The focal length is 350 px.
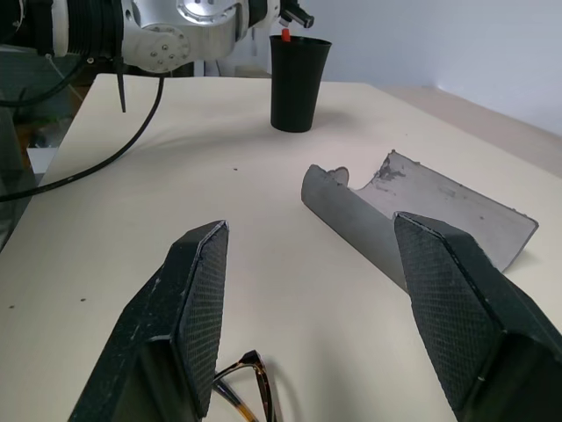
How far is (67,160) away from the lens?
0.347 metres

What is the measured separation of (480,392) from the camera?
0.064m

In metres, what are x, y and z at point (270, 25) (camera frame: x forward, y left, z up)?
(0.366, 0.007, 0.197)

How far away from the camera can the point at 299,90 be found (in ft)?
1.472

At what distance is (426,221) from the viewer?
8.8 cm

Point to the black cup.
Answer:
(298, 81)

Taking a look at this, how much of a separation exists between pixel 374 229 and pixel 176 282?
0.208 metres

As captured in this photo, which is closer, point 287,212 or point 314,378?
point 314,378

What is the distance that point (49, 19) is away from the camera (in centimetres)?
24.5

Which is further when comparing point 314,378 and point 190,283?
point 314,378

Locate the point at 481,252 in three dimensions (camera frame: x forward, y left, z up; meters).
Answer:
(0.072, -0.043, -0.009)

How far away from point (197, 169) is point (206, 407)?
11.92 inches

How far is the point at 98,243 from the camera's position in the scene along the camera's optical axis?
249mm

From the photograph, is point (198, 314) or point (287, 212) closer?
point (198, 314)

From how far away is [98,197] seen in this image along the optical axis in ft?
0.977

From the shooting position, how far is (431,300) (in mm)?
79

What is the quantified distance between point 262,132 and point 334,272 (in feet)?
0.898
